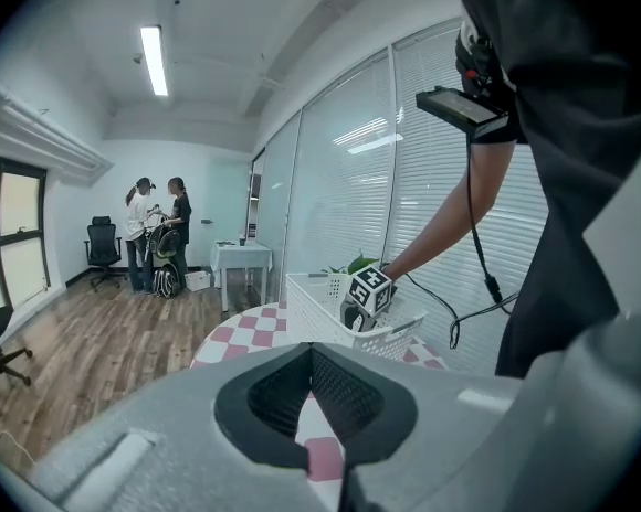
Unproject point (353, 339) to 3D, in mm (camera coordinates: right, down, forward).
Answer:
(51, 127, 236)

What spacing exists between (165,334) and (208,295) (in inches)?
39.94

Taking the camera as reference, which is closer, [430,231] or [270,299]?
[430,231]

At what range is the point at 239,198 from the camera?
317.1 centimetres

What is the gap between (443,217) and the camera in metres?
0.294

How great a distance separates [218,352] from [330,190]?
1108 mm

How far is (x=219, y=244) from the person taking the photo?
190.7cm

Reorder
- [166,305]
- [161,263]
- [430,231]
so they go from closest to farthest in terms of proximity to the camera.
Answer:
[430,231], [166,305], [161,263]

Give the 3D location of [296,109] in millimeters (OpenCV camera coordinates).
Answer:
(-254, -1689, 1568)

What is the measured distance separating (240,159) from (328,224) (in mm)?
3128

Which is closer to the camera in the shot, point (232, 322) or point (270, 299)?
point (232, 322)

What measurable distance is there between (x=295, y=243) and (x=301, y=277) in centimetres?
100.1

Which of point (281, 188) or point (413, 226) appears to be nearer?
point (413, 226)

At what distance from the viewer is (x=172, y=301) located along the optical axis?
5.531 feet

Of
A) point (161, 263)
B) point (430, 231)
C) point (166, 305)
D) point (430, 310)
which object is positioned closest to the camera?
point (430, 231)

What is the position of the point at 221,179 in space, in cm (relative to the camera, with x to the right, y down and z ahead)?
(-195.8, -156.0, 288.7)

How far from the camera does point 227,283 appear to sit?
2668 millimetres

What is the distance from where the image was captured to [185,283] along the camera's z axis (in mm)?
2150

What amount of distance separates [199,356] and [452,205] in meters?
0.702

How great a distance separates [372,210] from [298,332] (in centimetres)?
70.9

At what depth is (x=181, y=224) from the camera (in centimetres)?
196.7

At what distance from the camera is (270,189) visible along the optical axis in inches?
83.08

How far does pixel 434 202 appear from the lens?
616 millimetres
